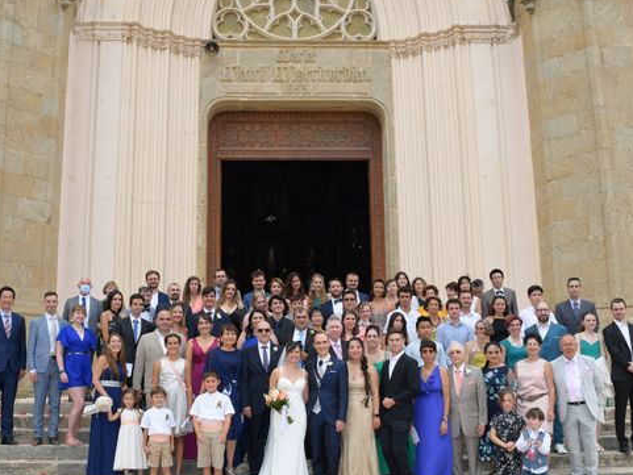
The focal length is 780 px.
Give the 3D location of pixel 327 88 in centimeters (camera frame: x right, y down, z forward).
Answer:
(20, -280, 1460)

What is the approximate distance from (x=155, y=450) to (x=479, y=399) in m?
3.34

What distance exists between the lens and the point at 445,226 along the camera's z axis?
13912 millimetres

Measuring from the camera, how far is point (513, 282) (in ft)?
44.6

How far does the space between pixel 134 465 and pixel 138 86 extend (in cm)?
777

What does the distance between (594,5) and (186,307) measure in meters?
8.53

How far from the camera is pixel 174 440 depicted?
8405mm

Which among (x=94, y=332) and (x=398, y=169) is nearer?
(x=94, y=332)

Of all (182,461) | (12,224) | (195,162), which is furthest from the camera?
(195,162)

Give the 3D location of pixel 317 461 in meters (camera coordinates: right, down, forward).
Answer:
(0.01, 2.26, 7.94)

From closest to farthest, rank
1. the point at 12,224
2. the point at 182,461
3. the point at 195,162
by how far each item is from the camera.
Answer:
the point at 182,461, the point at 12,224, the point at 195,162

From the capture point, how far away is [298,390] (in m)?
8.04

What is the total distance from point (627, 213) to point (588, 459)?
548 centimetres

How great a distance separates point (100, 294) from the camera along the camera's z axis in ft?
43.3

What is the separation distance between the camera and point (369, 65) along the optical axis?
1474 centimetres

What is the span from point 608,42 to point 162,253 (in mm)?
8336

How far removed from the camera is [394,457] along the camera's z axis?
8.01 m

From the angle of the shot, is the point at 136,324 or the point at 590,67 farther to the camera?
the point at 590,67

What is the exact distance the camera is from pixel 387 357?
27.8 ft

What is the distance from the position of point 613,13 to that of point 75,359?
10.2 m

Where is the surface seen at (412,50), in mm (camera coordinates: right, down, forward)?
(1811, -3526, 14647)

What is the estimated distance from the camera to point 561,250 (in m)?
12.8

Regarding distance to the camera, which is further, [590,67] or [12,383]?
[590,67]
